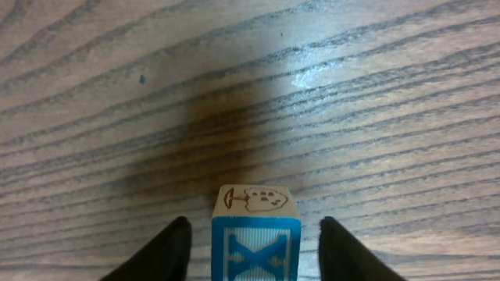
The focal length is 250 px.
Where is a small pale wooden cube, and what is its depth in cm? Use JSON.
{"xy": [255, 222], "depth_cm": 8.2}
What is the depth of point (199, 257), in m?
0.119
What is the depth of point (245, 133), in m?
0.109
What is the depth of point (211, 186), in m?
0.113
